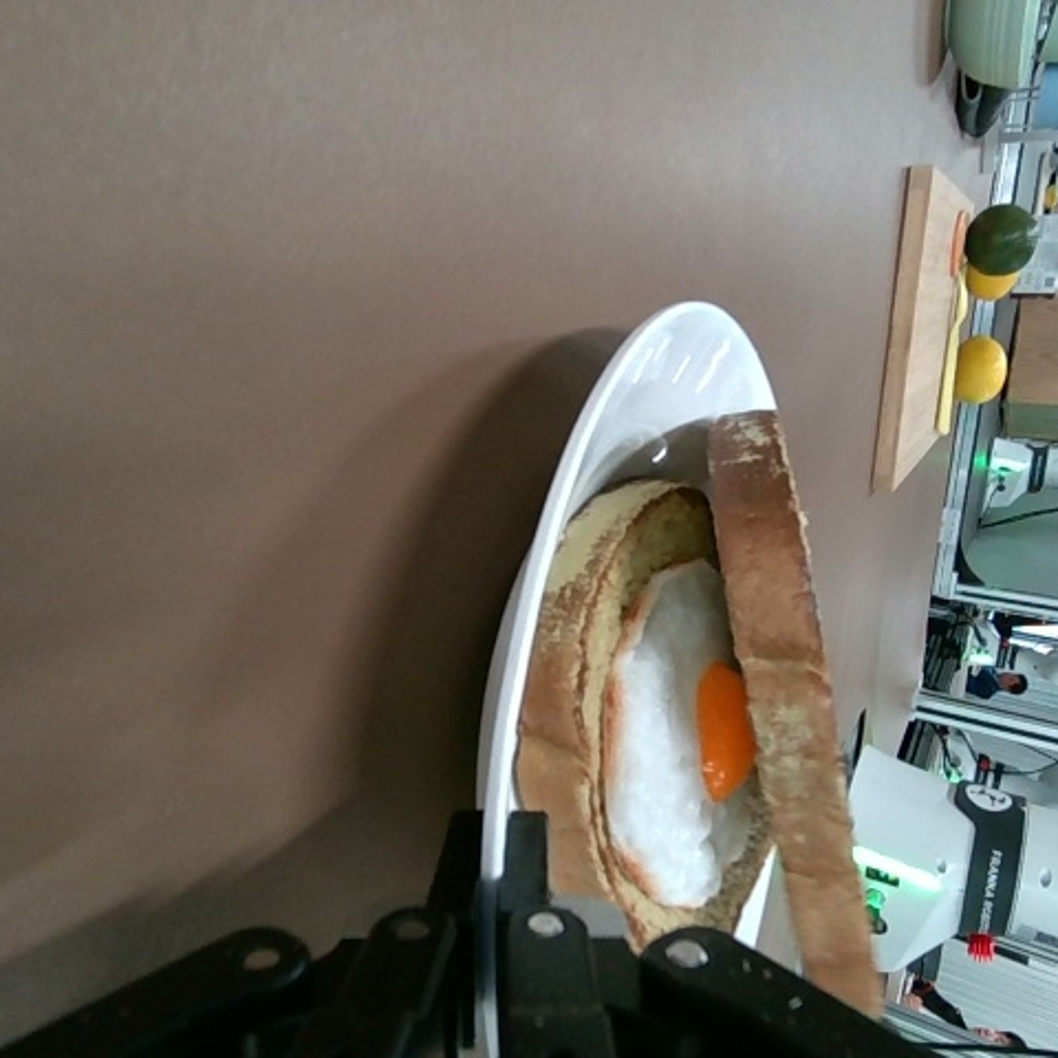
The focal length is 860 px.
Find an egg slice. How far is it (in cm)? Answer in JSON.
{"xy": [679, 838], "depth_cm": 18.2}
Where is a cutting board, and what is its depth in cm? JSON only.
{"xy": [933, 208], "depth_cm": 62.3}
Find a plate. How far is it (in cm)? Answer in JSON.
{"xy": [688, 369], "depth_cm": 20.8}
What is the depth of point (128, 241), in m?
0.108
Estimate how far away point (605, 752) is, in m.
0.172
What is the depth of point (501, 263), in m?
0.182
